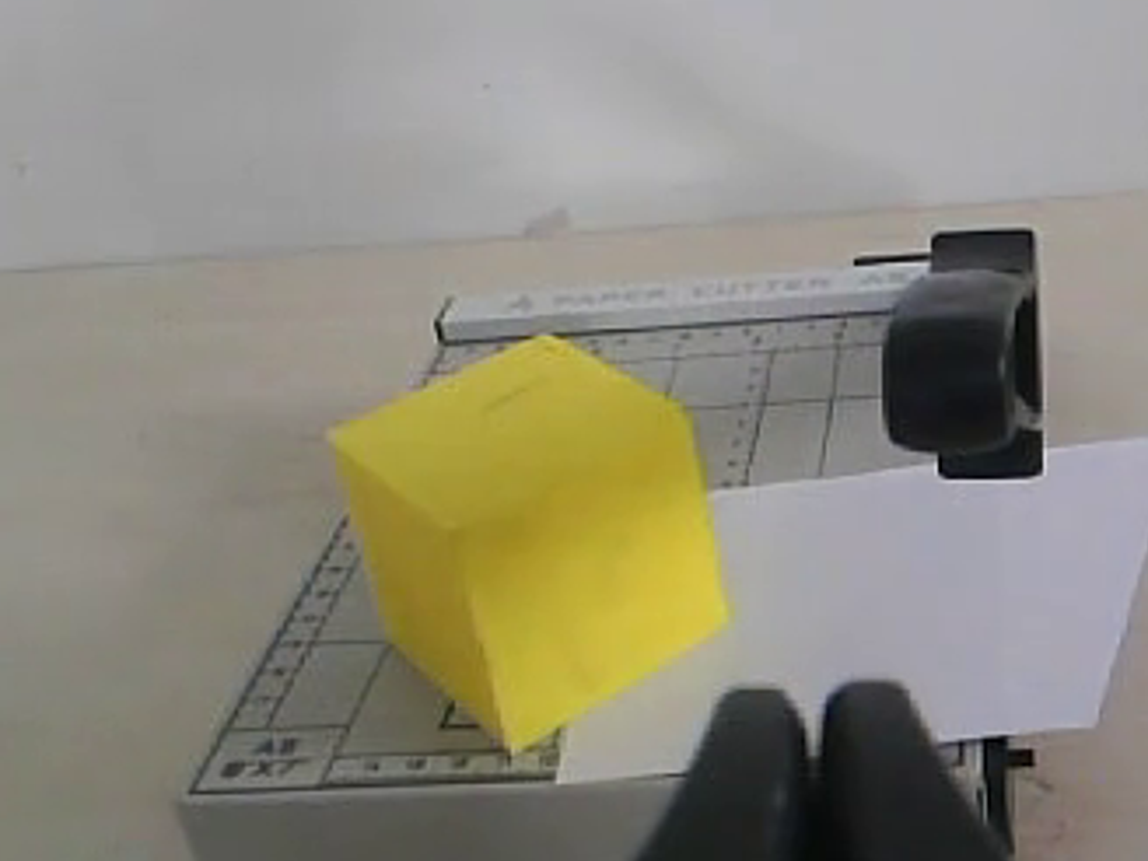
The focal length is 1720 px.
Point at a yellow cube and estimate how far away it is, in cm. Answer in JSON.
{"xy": [526, 491], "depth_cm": 36.4}
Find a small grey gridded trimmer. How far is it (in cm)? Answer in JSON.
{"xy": [348, 785], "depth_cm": 38.2}
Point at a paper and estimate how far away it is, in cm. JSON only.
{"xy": [985, 596], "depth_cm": 40.8}
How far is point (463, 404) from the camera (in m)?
0.398
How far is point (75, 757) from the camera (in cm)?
46.4
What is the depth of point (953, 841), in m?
0.093
